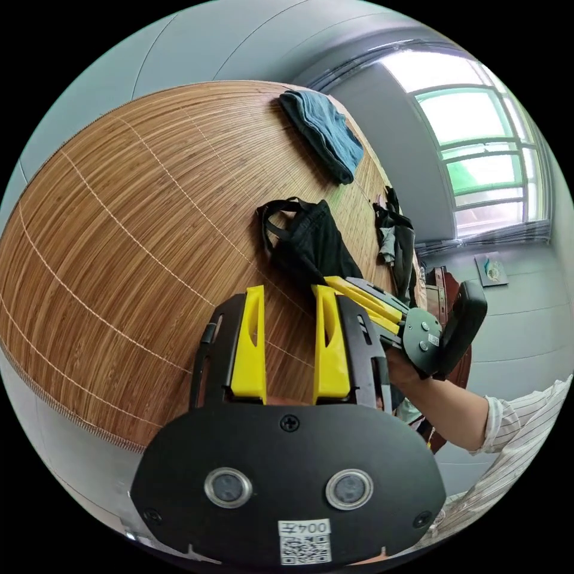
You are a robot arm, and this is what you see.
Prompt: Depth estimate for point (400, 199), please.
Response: around 1751 millimeters

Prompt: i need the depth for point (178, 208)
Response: around 157 millimeters

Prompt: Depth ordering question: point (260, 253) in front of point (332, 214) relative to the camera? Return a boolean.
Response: true

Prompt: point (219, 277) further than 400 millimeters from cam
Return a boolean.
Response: false

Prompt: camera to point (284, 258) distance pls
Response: around 239 millimeters

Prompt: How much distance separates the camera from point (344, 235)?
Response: around 418 millimeters

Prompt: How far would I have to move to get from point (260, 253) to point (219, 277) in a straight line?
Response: around 72 millimeters

